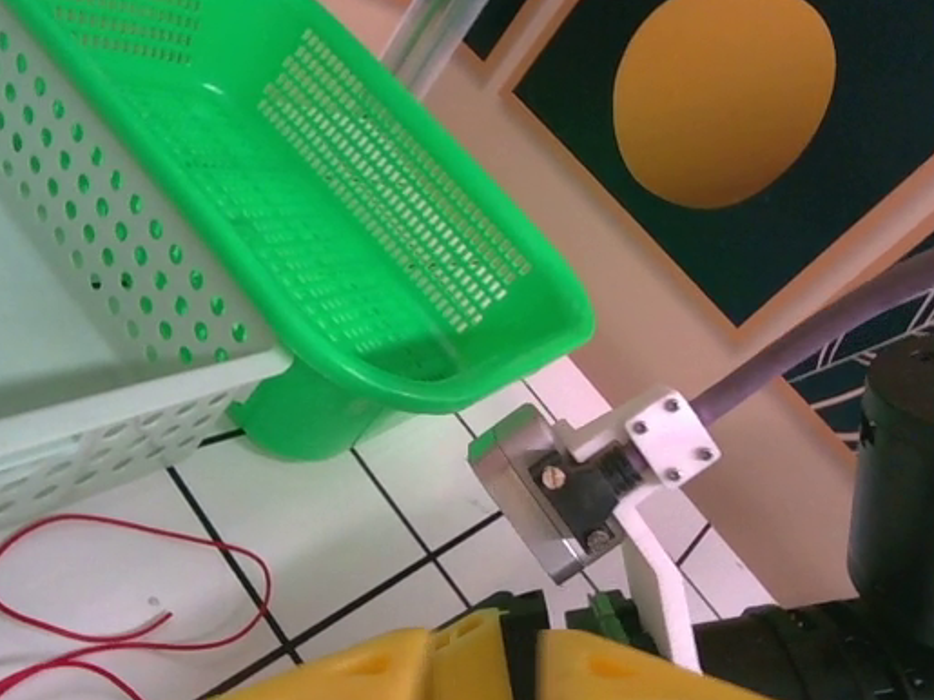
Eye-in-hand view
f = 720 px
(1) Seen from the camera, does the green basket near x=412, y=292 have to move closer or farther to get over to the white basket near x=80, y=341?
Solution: Closer.
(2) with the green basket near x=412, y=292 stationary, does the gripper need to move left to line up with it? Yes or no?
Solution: Yes.
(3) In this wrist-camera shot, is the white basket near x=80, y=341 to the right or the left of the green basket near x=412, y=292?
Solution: Left.
